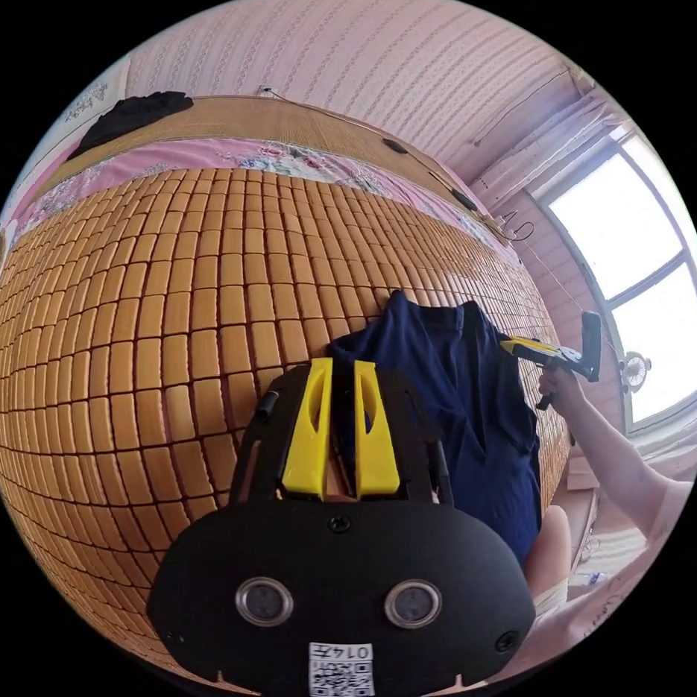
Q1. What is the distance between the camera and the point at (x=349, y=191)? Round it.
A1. 14 inches

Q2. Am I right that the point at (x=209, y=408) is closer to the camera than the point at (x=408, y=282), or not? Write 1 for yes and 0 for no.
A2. 1

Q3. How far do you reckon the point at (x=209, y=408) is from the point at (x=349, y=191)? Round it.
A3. 18 inches

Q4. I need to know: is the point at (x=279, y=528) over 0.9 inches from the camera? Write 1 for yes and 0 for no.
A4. 1

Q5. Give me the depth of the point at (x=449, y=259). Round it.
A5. 17 inches

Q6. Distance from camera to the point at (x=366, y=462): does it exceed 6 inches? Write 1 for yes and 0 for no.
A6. 0

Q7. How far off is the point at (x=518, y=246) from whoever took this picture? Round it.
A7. 55 inches

